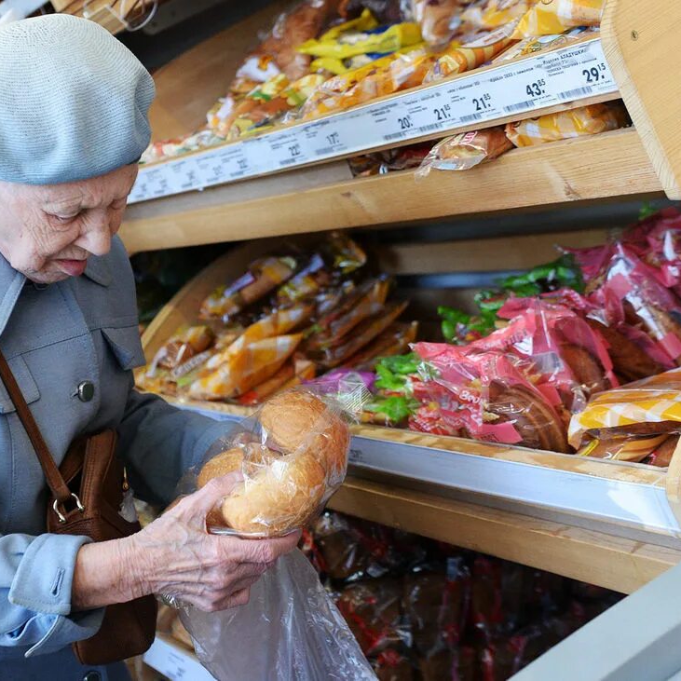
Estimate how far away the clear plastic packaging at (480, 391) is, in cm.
161.5
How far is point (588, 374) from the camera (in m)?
1.617
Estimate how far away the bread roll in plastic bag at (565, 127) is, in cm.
133.1
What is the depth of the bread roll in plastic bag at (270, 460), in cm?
137.2
